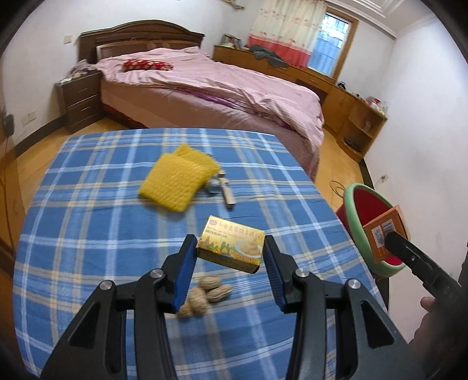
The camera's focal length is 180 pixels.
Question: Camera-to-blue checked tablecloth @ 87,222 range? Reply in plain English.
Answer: The camera is separated from the blue checked tablecloth by 18.4 centimeters.

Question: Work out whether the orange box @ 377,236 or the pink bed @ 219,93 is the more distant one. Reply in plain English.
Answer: Comparing the orange box @ 377,236 with the pink bed, the object at greater depth is the pink bed.

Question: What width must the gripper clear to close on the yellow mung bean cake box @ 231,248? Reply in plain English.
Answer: Measured across, the yellow mung bean cake box @ 231,248 comes to 4.0 centimeters.

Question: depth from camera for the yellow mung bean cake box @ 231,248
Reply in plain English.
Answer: The distance between the lens and the yellow mung bean cake box @ 231,248 is 10.6 centimeters.

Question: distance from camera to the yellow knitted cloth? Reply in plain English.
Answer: The yellow knitted cloth is at a depth of 23.9 centimeters.

